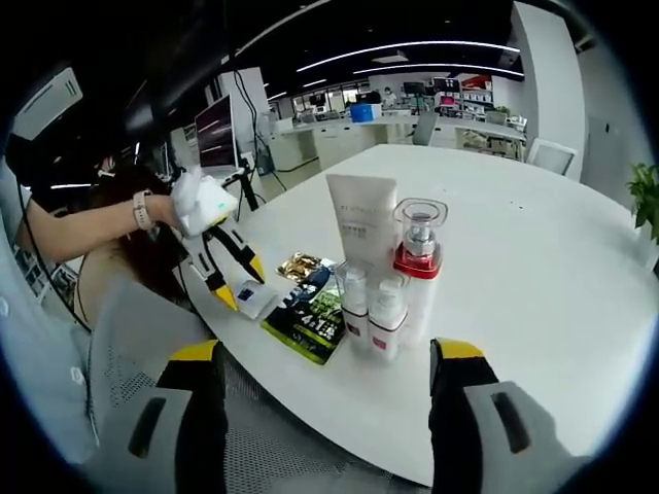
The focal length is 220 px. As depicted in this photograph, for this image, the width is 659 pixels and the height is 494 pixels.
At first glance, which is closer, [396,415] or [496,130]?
[396,415]

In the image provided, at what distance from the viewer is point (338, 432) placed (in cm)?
15.2

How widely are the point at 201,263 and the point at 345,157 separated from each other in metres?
2.770

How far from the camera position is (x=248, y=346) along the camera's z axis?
0.256 metres

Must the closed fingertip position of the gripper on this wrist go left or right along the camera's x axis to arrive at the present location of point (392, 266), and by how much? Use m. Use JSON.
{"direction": "right", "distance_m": 0.039}

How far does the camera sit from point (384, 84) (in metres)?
4.214

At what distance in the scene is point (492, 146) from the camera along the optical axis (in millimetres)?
2573

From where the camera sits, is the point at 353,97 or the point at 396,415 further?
the point at 353,97

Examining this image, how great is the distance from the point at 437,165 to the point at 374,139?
2.193 m

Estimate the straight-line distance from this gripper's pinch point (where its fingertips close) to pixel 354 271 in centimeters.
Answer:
5.7

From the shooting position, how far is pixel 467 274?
0.904 feet

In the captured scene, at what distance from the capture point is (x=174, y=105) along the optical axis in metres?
0.474

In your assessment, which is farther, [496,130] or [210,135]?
[496,130]

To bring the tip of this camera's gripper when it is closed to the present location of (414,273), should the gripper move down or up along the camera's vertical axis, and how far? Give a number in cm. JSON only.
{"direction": "up", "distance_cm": 3.6}

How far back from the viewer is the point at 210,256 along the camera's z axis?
269 mm

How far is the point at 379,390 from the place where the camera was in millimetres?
182

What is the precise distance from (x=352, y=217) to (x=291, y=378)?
0.187 metres

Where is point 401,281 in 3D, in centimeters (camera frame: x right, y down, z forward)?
(5.3, 2.5, 15.0)

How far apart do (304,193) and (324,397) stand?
570mm

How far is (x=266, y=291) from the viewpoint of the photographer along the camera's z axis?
1.091 feet

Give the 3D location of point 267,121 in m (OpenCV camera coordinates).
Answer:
(-1.026, -2.121, 3.152)

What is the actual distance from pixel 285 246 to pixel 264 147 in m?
3.606

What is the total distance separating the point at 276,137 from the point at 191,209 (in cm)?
353.7

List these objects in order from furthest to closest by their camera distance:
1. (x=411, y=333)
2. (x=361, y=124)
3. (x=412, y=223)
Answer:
(x=361, y=124), (x=411, y=333), (x=412, y=223)

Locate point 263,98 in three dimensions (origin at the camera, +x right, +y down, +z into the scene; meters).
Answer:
(-1.222, -2.816, 3.283)

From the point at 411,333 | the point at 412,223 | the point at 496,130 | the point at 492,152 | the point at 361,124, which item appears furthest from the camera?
the point at 492,152

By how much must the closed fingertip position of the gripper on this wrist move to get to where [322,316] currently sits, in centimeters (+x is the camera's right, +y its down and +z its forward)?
(-1.8, 3.7, 14.8)
